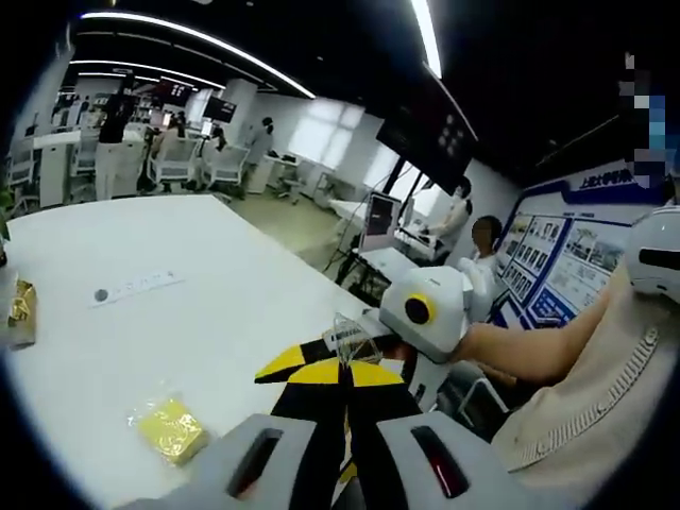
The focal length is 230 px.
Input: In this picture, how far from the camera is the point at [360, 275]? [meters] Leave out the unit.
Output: 2.50
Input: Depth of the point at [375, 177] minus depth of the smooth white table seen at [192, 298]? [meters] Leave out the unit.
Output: 4.15
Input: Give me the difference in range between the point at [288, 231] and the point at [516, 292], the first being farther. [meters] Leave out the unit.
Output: 1.10
